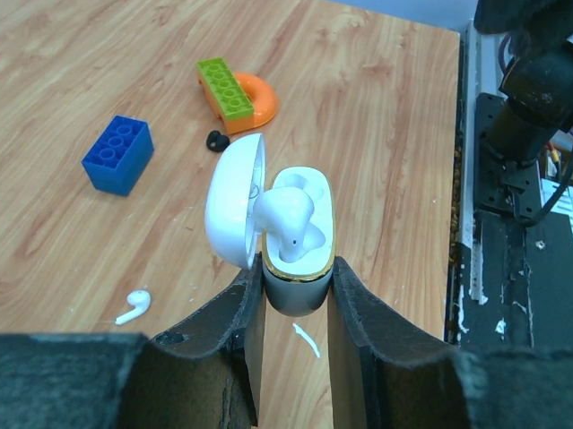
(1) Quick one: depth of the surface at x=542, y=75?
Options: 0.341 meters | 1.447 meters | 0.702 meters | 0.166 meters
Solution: 0.341 meters
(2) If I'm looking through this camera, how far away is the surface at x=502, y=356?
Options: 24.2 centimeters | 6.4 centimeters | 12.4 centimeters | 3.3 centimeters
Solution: 3.3 centimeters
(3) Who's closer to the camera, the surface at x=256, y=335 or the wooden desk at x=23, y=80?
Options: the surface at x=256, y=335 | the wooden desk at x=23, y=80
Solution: the surface at x=256, y=335
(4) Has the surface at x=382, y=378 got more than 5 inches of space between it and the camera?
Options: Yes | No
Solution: No
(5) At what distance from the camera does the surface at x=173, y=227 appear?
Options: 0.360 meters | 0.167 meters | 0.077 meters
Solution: 0.360 meters
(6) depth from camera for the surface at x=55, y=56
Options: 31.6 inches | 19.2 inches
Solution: 19.2 inches
